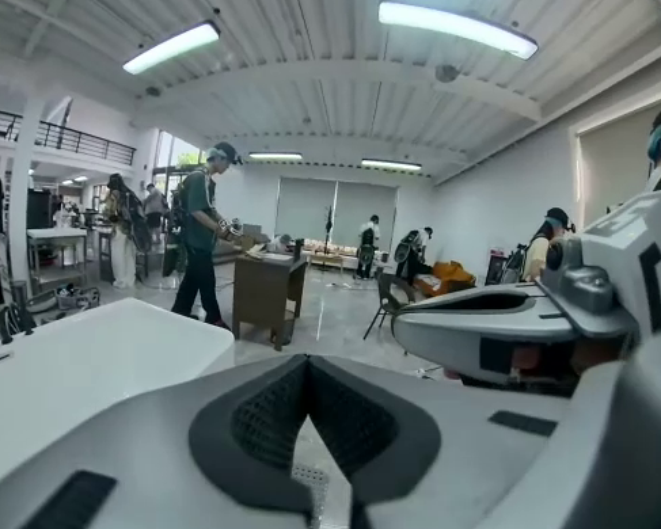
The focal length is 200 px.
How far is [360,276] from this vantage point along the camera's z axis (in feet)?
16.296

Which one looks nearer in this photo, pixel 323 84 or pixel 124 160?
pixel 323 84

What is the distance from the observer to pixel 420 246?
4219 millimetres

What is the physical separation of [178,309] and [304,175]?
3.939 m

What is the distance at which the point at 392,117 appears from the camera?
2741mm

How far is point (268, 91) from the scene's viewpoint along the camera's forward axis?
221.2 centimetres

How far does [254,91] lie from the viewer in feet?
7.165

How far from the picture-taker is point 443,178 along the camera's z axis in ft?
14.034

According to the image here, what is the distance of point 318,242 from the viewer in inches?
185.90

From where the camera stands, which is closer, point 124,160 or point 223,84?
point 223,84

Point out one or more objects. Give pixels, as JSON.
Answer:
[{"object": "perforated mat", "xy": [308, 476]}]

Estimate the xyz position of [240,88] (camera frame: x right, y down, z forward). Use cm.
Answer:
(-116.4, -240.7, 208.8)

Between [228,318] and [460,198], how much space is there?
4549 mm

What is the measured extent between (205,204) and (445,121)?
3439 millimetres

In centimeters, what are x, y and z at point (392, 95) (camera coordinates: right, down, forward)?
(88.3, -221.3, 221.3)

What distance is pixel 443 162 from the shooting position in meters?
3.646

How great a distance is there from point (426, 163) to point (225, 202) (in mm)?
4711
